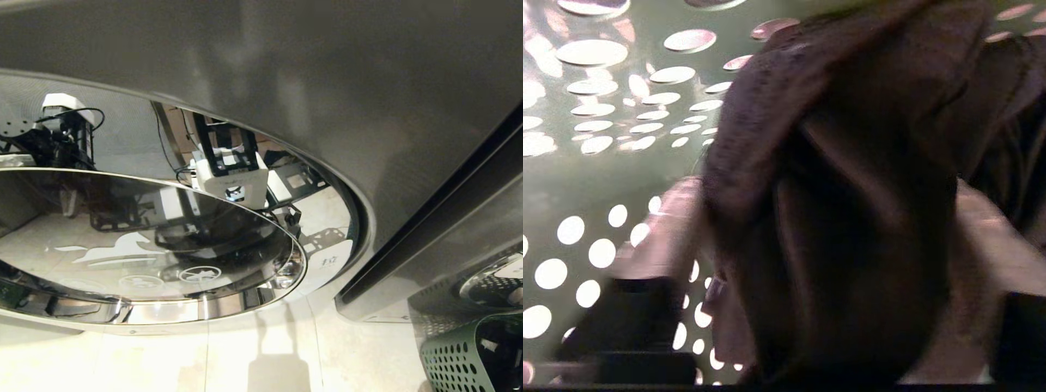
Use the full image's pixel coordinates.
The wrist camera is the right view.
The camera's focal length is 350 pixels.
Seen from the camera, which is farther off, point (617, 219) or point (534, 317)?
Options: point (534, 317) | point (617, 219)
point (617, 219)
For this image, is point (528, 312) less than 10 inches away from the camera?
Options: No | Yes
Yes
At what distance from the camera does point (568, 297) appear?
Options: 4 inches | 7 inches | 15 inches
7 inches
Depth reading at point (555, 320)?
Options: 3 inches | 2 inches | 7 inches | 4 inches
7 inches
